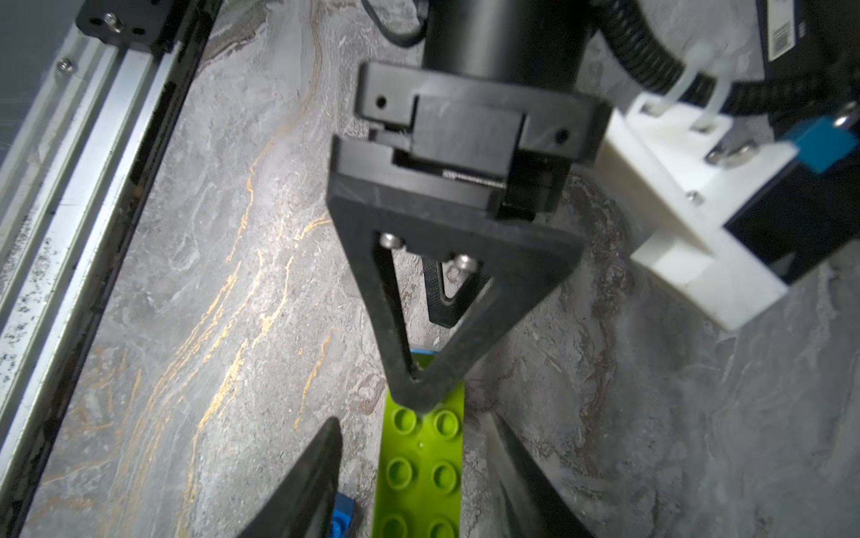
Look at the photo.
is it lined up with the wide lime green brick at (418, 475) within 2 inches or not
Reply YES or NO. YES
